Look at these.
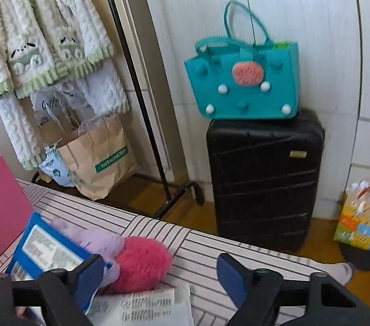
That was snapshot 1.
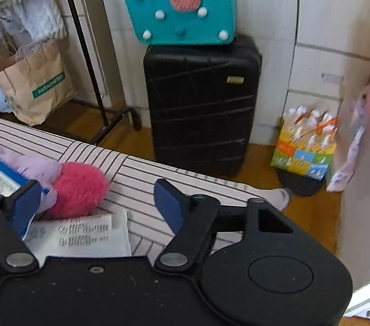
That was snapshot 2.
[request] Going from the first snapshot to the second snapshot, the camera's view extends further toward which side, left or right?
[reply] right
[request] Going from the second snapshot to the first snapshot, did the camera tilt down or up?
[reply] up
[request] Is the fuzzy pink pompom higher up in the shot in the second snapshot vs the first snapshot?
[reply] yes
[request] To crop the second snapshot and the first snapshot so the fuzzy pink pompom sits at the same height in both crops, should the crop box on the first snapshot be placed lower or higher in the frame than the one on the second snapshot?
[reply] lower
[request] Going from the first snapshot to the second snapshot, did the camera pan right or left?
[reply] right
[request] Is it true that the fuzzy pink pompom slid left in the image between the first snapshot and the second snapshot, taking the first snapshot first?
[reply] yes
